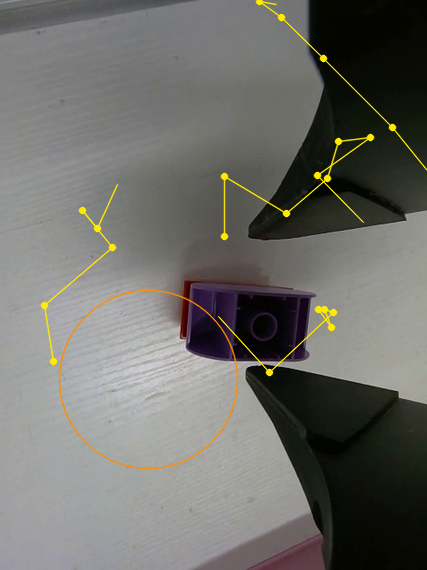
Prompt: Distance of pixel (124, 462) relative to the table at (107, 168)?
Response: About 175 millimetres.

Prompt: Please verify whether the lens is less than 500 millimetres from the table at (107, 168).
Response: Yes.

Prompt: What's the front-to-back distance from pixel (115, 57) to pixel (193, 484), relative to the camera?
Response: About 37 millimetres.

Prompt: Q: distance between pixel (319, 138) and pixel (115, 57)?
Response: About 168 millimetres.

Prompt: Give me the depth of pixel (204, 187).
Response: About 207 millimetres.

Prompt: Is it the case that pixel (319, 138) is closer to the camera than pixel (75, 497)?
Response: Yes.

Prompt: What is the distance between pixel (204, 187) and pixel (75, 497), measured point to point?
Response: About 202 millimetres.

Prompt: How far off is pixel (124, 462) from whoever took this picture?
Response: About 214 millimetres.

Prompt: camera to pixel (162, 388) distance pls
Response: About 214 millimetres.

